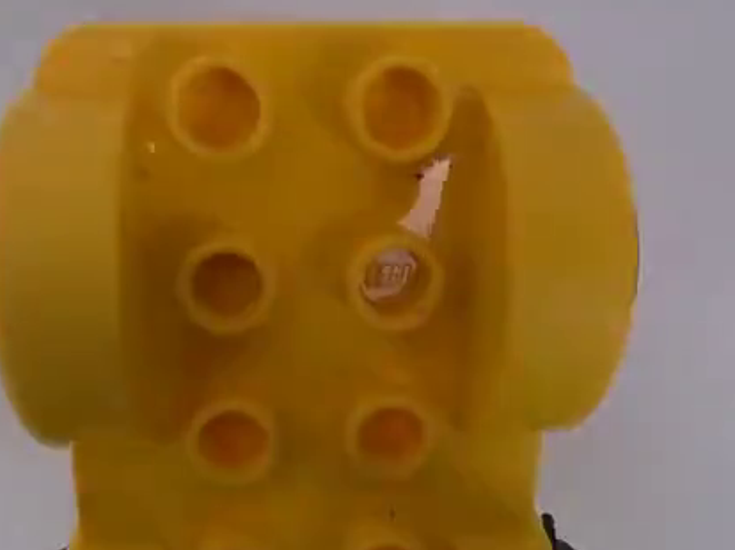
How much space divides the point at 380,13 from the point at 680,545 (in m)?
0.132

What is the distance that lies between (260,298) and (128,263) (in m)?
0.013

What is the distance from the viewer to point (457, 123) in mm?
72

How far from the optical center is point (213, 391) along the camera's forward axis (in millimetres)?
72

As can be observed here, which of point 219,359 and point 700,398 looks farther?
point 700,398

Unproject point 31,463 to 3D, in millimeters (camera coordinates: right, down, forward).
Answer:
(-75, 42, 145)

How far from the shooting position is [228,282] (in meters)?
0.070

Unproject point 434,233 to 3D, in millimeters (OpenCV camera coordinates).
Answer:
(7, -4, 73)

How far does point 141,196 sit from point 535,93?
0.040 meters

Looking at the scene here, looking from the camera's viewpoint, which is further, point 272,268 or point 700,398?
point 700,398

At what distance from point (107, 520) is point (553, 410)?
4.9 cm

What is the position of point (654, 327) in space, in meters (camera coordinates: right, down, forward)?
(0.058, 0.011, 0.145)

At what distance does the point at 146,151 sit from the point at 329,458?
0.037 meters

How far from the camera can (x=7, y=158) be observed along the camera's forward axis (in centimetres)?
6.1

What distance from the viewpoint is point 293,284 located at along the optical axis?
7.1cm

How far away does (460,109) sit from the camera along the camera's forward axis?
0.072 metres

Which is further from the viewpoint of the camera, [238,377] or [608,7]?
[608,7]

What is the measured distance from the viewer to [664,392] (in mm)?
148

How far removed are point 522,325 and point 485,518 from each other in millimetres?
26

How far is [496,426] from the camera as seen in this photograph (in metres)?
0.072

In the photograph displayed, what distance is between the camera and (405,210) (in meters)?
0.072
